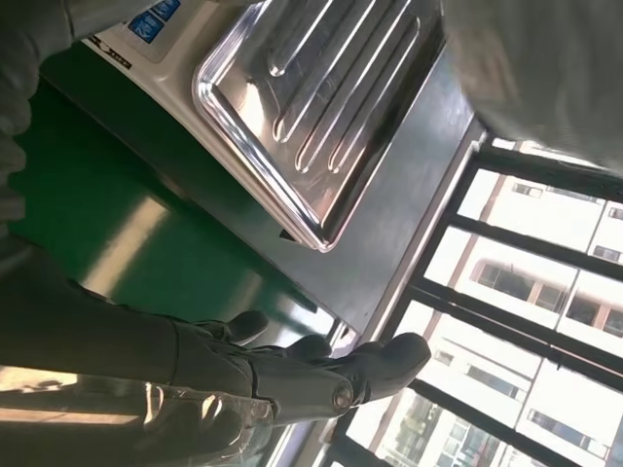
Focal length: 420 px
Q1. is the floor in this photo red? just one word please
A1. no

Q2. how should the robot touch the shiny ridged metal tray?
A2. gently, without pressing down hard

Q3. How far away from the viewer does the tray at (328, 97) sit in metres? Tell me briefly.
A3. Somewhere near 0.352 m.

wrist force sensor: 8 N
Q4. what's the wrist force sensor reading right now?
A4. 8 N

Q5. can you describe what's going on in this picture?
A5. a tilted view shows a shiny ridged metal tray on a pale device with blue labels, resting on a grey table. dark robotic fingers reach in from the lower left above a glossy green floor. big dark-framed windows on the right look out at a pale building.

